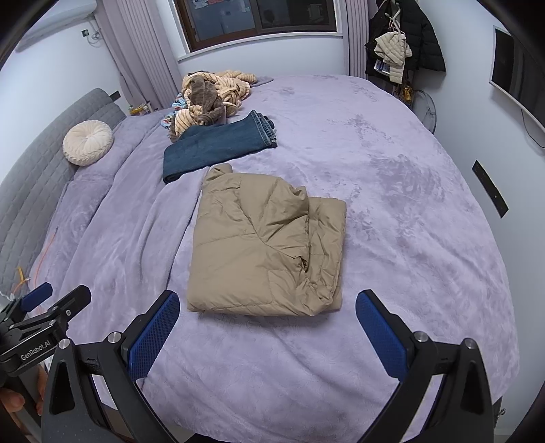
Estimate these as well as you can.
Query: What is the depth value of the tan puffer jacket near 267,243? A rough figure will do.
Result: Estimated at 35 cm.
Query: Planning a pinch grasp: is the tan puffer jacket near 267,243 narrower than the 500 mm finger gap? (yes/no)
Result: yes
